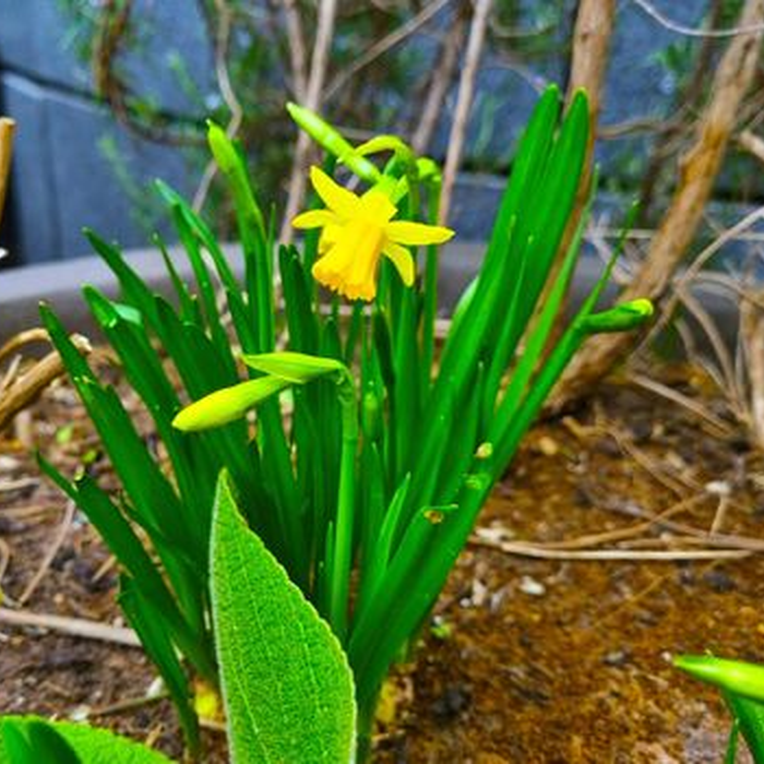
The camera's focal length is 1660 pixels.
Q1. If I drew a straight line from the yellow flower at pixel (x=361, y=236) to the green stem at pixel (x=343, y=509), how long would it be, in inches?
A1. Around 4.0 inches.

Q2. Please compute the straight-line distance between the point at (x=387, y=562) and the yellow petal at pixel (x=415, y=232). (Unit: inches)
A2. Around 4.9 inches.

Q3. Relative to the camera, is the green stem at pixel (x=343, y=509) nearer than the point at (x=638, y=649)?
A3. Yes.

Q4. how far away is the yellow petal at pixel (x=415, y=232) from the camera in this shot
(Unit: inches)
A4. Around 22.7 inches.

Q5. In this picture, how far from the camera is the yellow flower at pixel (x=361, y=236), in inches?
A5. Around 22.5 inches.

